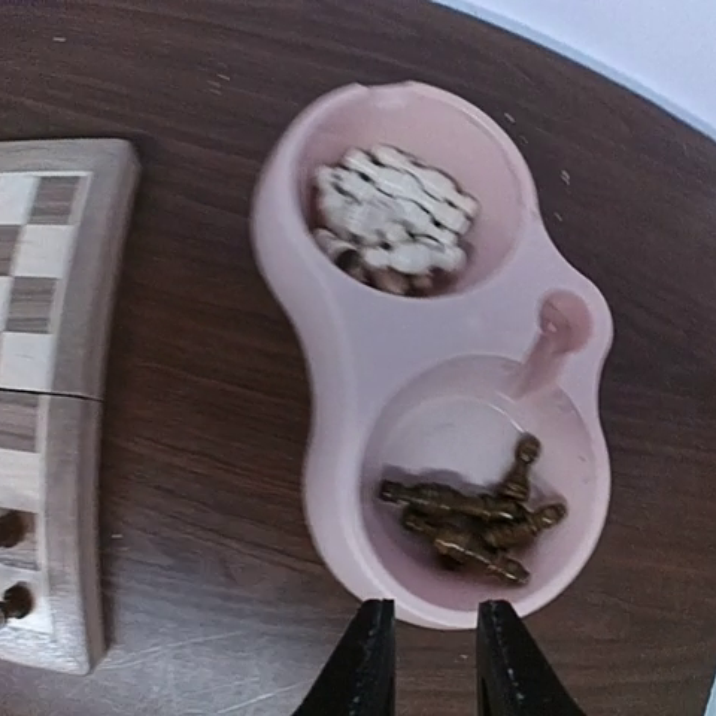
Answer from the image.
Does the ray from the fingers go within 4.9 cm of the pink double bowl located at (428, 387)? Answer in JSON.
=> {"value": true}
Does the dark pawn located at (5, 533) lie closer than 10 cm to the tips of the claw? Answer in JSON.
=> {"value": false}
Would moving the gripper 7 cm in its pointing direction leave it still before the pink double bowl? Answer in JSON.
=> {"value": true}
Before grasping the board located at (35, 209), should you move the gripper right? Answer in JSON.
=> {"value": false}
